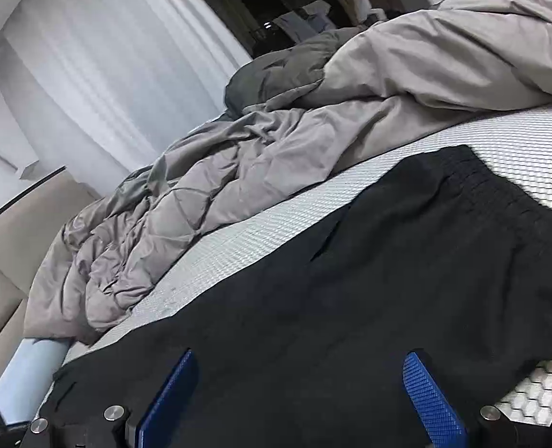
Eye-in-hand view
If I'm looking through this camera, how far away is the surface at (365, 91) (cm)? Return JSON. Answer: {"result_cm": 46.9}
What is the depth value of the surface at (218, 406) (cm)? Return JSON. Answer: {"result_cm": 20.3}
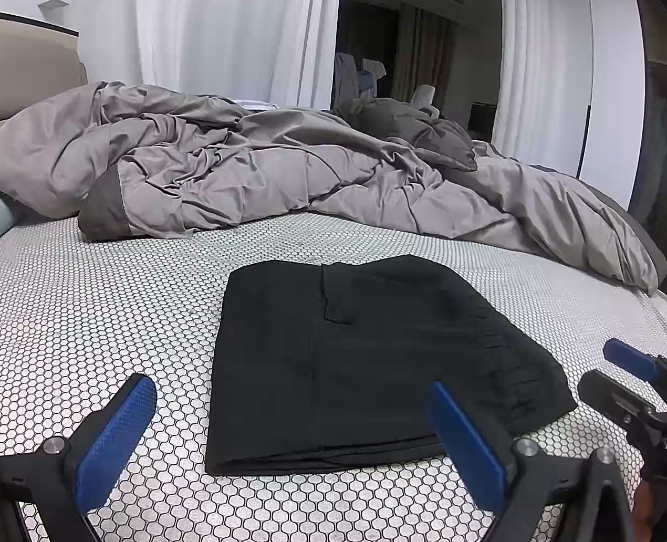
If I'm looking through this camera, how far away is the surface at (59, 120) (cm)? Return JSON. Answer: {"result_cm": 55.5}
What is the depth value of the surface at (493, 206) (cm)? Return JSON. Answer: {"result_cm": 77.8}
